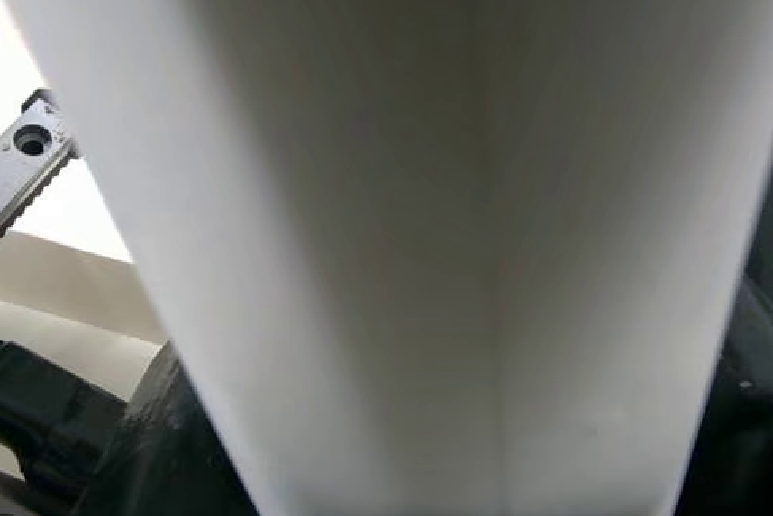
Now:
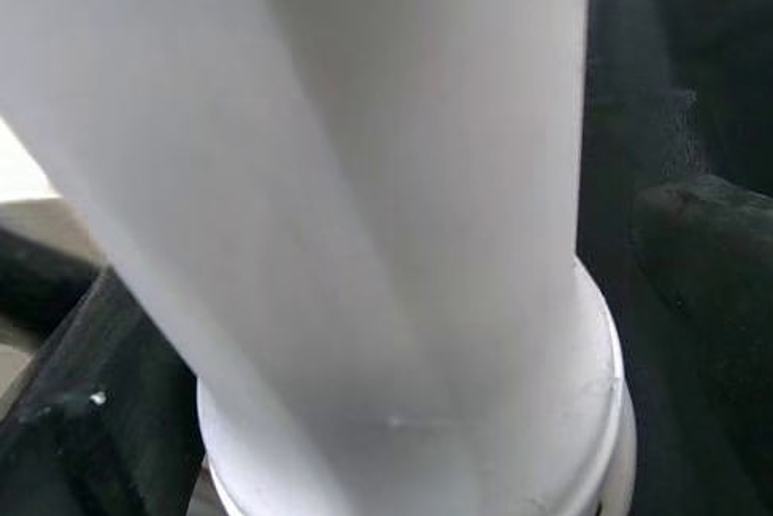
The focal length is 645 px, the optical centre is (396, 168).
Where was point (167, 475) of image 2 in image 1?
on the gripper
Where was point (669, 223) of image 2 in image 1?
on the gripper
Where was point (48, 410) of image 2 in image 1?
on the gripper
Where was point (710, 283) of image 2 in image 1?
on the gripper
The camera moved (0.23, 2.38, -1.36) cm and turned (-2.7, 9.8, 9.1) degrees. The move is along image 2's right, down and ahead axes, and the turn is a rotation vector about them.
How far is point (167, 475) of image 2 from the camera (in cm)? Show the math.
Same point in image 1: it moves with the camera, so can't triangulate
Depth by eye ≈ 6.8 cm
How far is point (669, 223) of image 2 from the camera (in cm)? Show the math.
Same point in image 1: it moves with the camera, so can't triangulate
Depth by eye ≈ 8.0 cm
